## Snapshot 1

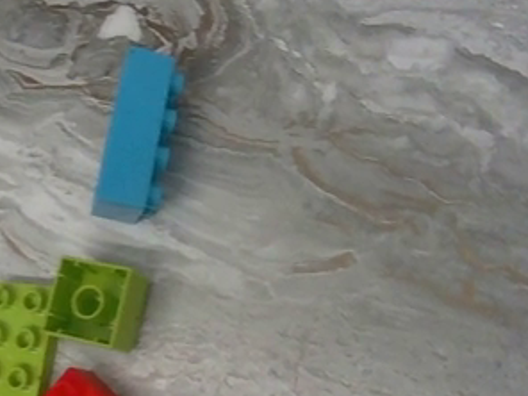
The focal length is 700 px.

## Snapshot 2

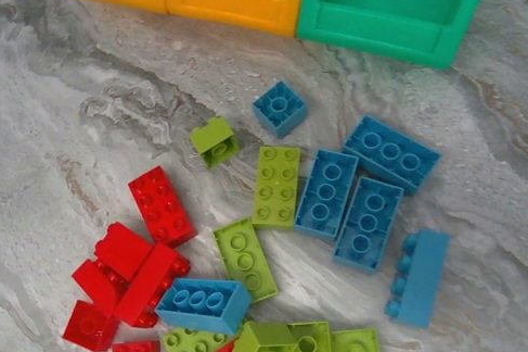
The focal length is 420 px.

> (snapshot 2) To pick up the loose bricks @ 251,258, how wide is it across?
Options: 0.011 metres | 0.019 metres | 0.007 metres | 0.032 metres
0.032 metres
